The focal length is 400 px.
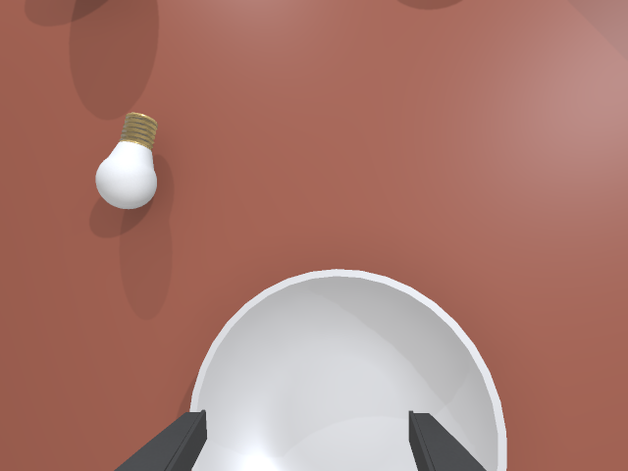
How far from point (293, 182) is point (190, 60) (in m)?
0.104

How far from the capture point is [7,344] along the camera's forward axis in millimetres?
216

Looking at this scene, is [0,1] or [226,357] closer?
[226,357]

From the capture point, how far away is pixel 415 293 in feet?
0.530

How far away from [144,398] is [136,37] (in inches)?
8.39

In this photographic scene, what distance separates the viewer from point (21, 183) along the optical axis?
0.784ft

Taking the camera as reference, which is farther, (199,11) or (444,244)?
(199,11)

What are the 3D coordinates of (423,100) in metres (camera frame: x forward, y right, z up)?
(0.211, 0.058, 0.071)

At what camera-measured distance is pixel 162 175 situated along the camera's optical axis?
0.225 metres

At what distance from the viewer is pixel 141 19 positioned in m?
0.254

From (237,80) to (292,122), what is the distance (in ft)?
0.144

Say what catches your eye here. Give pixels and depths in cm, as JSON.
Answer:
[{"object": "bulb", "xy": [130, 165], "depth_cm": 19.9}, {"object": "bowl", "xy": [341, 380], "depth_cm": 18.1}]

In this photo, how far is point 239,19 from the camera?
0.794 ft

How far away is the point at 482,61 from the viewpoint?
0.211 m

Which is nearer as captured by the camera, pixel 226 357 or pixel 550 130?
pixel 226 357

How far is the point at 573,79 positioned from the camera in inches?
7.89

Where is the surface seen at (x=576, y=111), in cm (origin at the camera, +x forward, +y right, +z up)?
(19.7, 12.9, 6.1)

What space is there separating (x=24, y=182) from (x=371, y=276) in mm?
215
